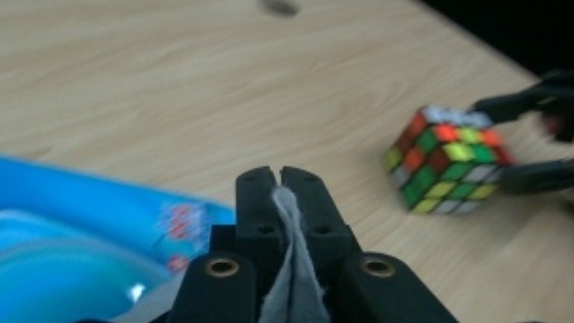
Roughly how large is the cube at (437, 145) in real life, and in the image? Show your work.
Actual span: about 8.3 cm
Opposite edges: (416, 111), (474, 206)
Span in pixels = sqrt((474 - 416)^2 + (206 - 111)^2) = 111 px
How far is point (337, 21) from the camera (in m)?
0.492
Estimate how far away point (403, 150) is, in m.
0.314
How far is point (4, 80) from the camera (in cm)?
29.3
